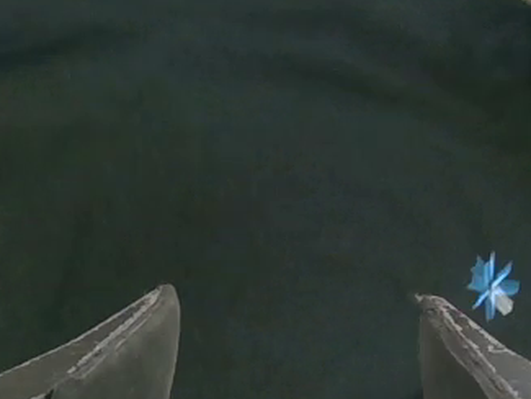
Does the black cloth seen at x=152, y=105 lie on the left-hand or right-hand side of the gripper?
Left!
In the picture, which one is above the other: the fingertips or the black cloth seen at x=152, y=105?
The black cloth seen at x=152, y=105.
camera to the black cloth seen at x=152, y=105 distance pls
About 46.5 centimetres.
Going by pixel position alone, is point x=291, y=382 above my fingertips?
No.
